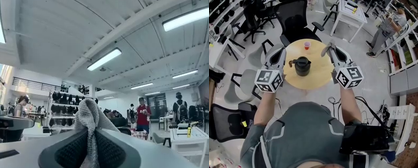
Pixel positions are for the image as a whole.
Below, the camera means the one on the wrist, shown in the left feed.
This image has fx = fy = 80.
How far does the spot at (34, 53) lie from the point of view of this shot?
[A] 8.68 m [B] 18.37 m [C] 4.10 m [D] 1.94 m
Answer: D
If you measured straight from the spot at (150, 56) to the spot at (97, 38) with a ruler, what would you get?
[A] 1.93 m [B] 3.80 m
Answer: A
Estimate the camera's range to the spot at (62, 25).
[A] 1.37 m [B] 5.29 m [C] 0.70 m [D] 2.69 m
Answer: A
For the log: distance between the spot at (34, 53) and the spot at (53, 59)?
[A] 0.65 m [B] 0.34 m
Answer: A
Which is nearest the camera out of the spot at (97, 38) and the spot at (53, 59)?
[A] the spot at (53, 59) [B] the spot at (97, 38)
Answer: B
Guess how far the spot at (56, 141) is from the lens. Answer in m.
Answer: 0.06 m
